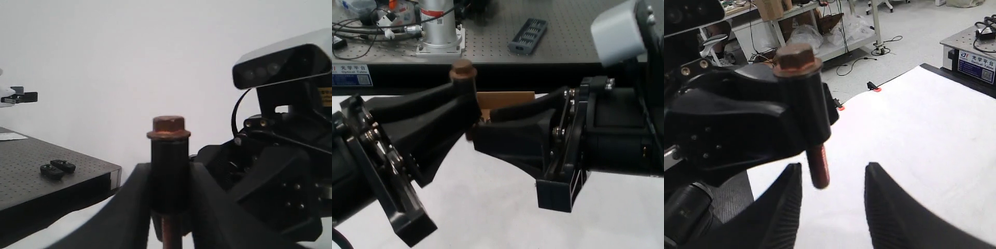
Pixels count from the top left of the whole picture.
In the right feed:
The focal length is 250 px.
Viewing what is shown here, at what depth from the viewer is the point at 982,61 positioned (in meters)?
0.691

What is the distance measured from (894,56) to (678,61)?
2.415m

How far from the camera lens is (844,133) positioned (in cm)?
63.7

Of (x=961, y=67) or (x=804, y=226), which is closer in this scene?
(x=804, y=226)

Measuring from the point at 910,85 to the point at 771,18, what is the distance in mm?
1603

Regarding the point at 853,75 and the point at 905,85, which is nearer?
the point at 905,85

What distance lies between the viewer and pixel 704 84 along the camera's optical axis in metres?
0.142

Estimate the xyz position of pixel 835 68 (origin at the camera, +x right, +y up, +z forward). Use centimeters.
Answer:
(3.1, 44.2, 250.3)

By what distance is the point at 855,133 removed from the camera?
628mm

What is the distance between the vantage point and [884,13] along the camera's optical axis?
3431mm

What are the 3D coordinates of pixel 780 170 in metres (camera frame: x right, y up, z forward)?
(-0.120, -0.132, 0.585)

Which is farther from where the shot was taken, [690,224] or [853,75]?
[853,75]

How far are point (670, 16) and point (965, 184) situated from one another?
48.3 centimetres

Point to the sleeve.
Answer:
(806, 104)

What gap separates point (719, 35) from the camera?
203.6 centimetres

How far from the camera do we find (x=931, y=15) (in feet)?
9.796

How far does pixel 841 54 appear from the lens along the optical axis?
106.34 inches

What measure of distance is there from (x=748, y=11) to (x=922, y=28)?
1.806 m
